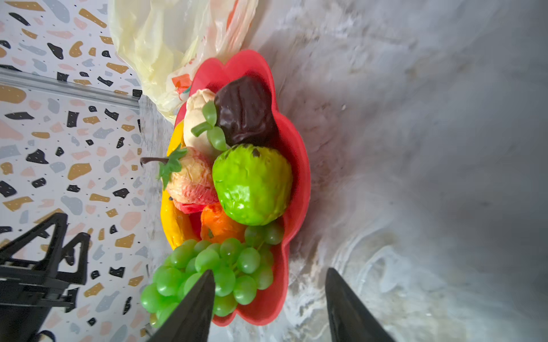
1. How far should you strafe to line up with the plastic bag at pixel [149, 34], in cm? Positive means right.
-19.1
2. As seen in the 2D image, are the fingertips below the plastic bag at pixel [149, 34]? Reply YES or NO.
YES.
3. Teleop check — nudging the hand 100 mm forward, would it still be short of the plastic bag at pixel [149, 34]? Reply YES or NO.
YES.
